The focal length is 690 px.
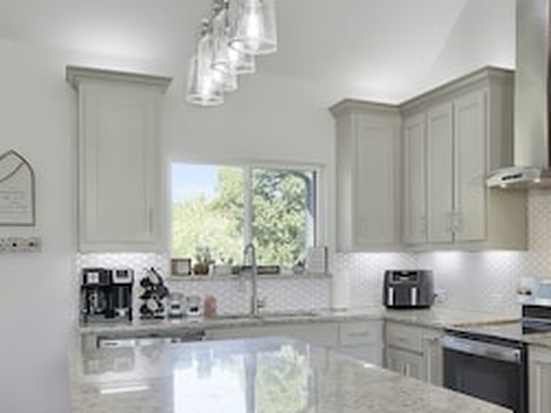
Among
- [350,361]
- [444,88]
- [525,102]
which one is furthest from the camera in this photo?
[444,88]

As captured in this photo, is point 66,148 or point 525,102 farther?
point 66,148

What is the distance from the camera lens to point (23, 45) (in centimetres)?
503

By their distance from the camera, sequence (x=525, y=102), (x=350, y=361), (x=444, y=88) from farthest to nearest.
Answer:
(x=444, y=88), (x=525, y=102), (x=350, y=361)

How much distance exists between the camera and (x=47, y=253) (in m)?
4.96

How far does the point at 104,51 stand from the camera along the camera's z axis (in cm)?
514

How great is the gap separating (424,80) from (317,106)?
926 mm

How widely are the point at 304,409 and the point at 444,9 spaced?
13.8 feet

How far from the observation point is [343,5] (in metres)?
5.13

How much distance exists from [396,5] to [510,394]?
306 centimetres

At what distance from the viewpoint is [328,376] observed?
87.7 inches

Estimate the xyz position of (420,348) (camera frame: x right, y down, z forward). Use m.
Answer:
(0.95, 0.93, 4.43)

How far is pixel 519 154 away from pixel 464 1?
1724 mm

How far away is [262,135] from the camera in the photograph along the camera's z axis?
18.0ft

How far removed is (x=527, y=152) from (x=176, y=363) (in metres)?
2.38

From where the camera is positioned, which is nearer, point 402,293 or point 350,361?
point 350,361

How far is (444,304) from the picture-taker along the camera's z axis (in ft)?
17.1

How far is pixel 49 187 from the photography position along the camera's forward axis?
4982 mm

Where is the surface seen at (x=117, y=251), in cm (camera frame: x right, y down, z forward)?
(-100, 32, 496)

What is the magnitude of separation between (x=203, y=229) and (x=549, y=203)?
8.36 feet

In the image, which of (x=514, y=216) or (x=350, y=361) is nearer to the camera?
(x=350, y=361)

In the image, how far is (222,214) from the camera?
5421mm

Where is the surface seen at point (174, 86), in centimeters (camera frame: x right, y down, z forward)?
(-66, -83, 530)
